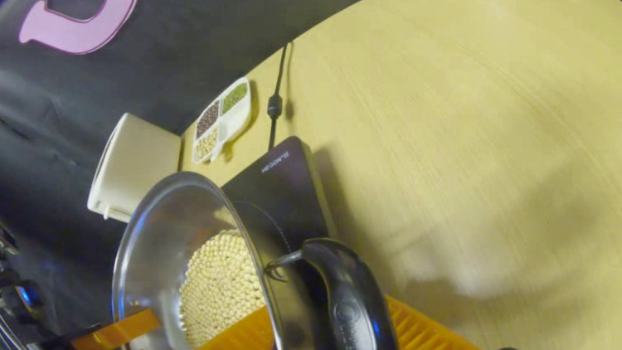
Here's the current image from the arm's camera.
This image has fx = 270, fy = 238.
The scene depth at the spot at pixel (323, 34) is 42.6 cm.
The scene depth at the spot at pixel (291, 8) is 40.7 cm.
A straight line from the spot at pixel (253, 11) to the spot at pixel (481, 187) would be 47.9 cm long.
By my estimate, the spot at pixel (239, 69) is 50.4 cm from the camera.
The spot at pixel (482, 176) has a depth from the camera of 18.2 cm.
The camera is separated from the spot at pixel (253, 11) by 39.3 cm.
